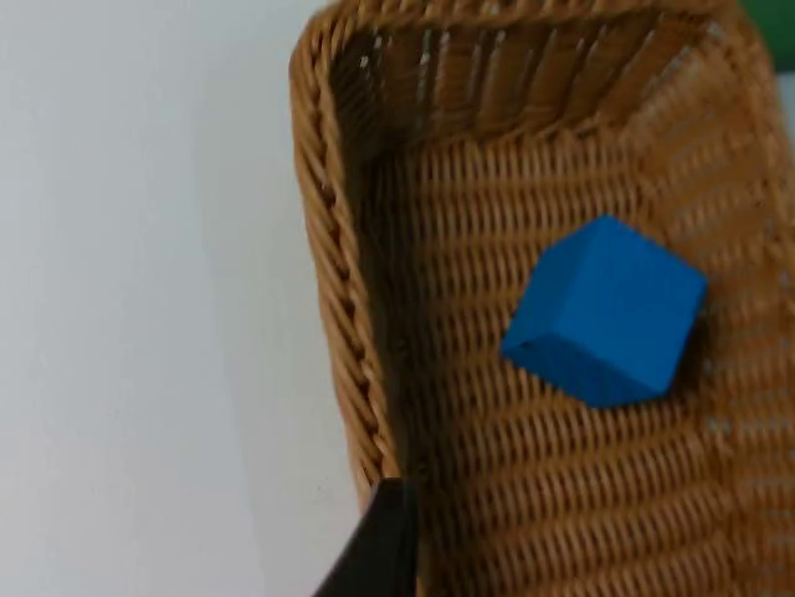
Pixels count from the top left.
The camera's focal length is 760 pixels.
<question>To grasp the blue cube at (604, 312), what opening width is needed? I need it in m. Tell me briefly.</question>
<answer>The width across the blue cube at (604, 312) works out to 0.072 m.</answer>
